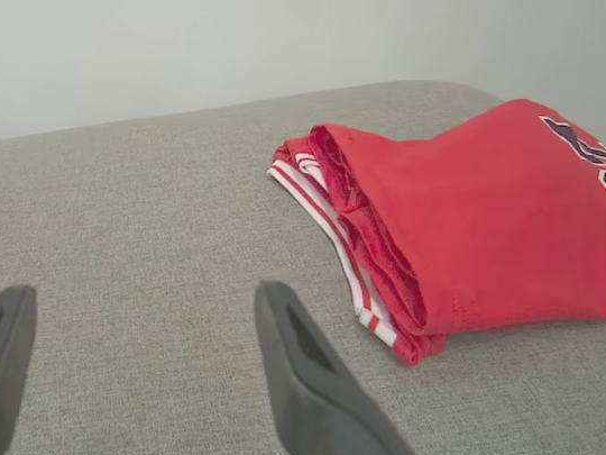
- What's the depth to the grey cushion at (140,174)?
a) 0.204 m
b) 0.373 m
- b)
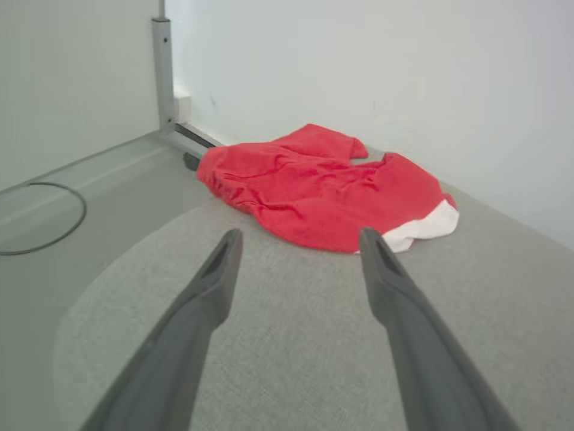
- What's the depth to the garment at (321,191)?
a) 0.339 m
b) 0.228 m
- a)
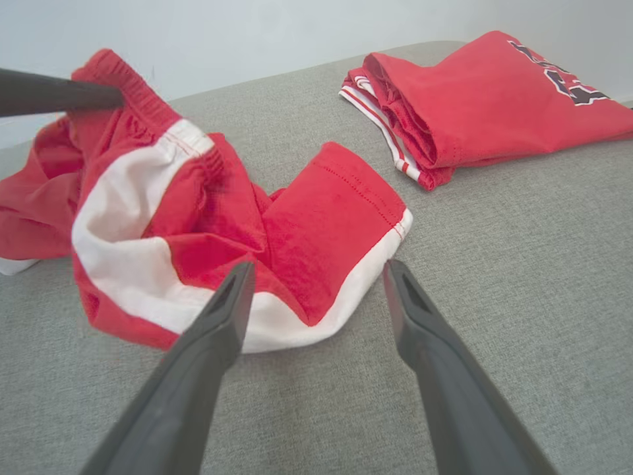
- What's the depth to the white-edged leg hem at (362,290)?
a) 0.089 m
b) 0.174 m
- b)
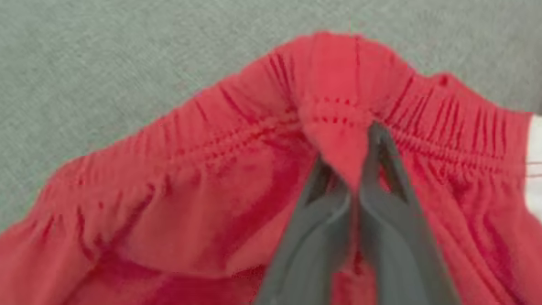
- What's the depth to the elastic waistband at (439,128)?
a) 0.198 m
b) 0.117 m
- b)
